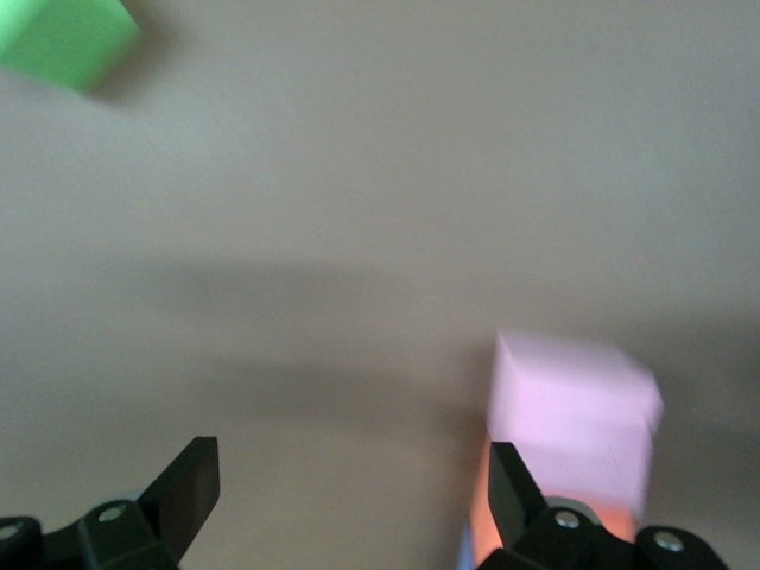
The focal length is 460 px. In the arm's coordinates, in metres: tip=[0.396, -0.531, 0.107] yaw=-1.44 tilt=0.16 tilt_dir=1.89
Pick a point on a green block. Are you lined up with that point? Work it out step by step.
Green block: pixel (62, 42)
Going straight down, the gripper lands at: (396, 370)
Error right in the image ≈ -0.172 m
Error up in the image ≈ 0.188 m
Image right, in the arm's axes = (cos(yaw), sin(yaw)) = (cos(-1.44), sin(-1.44)) = (0.130, -0.991)
Image up, in the arm's axes = (-sin(yaw), cos(yaw)) = (0.991, 0.130)
Move = error right × image right + error up × image up = -0.172 × (0.130, -0.991) + 0.188 × (0.991, 0.130) = (0.164, 0.195) m
Target = tip + move = (0.396, -0.531) + (0.164, 0.195) = (0.560, -0.336) m
Distance to move = √(0.164² + 0.195²) = 0.255 m
Lined up (within 0.02 m)? 0.255 ≥ 0.02, so no
